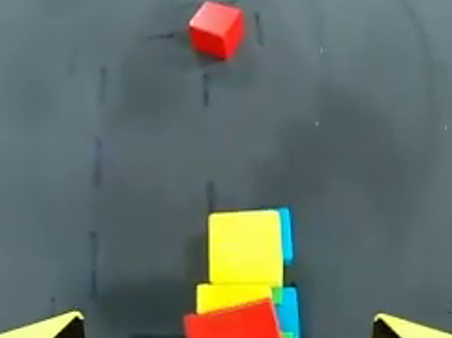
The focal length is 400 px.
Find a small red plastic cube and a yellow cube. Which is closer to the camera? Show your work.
Small red plastic cube: pixel (218, 25), depth ≈ 28.0 cm
Yellow cube: pixel (242, 237), depth ≈ 16.6 cm
Comparison: 16.6 < 28.0
Closer: yellow cube
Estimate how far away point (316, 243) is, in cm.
25.0
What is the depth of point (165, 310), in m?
0.24
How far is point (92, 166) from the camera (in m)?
0.28
